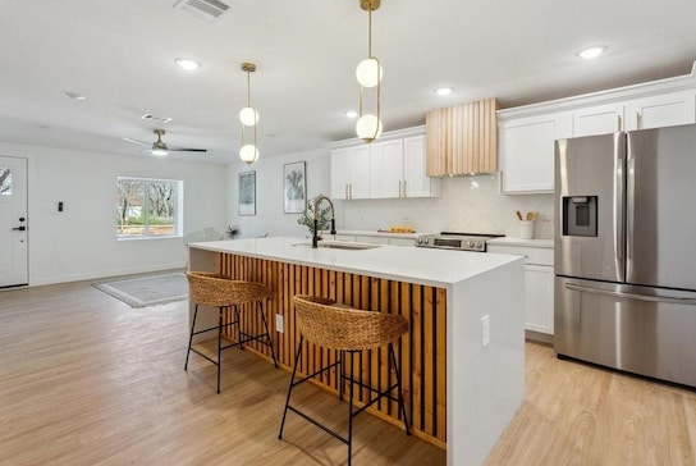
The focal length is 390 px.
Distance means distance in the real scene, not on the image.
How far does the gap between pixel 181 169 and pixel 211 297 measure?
20.1ft

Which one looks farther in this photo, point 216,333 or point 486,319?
point 216,333

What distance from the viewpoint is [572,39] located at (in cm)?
267

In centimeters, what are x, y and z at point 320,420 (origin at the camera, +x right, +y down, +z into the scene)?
(-17, 113, 238)

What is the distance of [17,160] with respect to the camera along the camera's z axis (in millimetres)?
6076

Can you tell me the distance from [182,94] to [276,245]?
1.81m

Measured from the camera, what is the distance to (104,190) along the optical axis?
23.1 ft

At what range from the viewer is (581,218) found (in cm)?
316

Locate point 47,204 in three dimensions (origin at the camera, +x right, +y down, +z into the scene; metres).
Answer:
(-4.93, -0.48, 6.40)

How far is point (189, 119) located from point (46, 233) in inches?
146

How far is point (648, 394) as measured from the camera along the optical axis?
269 centimetres

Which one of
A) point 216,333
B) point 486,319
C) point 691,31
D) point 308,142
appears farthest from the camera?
point 308,142

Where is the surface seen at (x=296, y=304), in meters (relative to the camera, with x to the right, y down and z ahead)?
(-0.28, 0.39, 2.15)

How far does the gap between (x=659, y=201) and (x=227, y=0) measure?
3157 millimetres

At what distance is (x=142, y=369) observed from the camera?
310 centimetres

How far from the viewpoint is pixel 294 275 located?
9.62 feet

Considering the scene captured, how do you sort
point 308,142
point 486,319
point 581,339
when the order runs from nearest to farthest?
point 486,319 < point 581,339 < point 308,142

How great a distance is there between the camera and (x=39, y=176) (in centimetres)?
629

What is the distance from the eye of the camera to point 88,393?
272 cm

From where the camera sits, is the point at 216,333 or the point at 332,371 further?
the point at 216,333

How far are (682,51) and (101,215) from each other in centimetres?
812

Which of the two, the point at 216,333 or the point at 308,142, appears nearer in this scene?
the point at 216,333

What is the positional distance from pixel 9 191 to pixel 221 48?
5.44m
